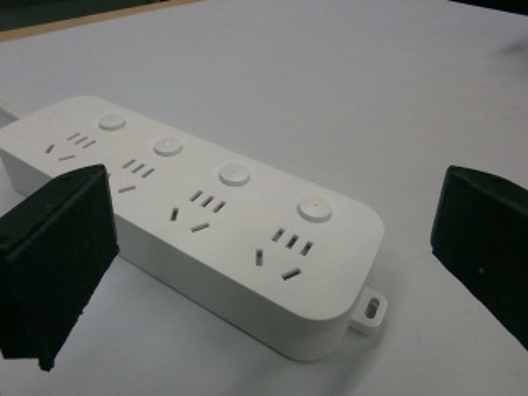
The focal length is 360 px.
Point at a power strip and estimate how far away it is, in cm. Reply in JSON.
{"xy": [261, 243], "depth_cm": 14.4}
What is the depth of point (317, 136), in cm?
26.6
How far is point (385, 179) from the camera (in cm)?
23.0
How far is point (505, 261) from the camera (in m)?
0.074
